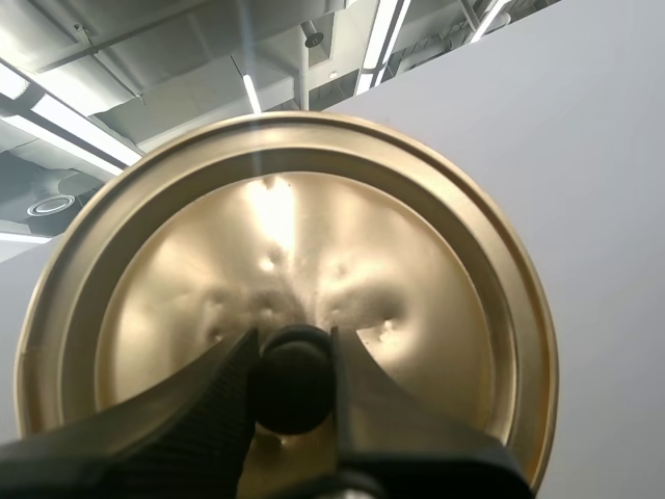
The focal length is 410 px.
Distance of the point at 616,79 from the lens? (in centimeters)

31.7 cm

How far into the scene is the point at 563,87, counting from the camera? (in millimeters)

319 mm

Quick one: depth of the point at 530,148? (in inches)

12.3 in

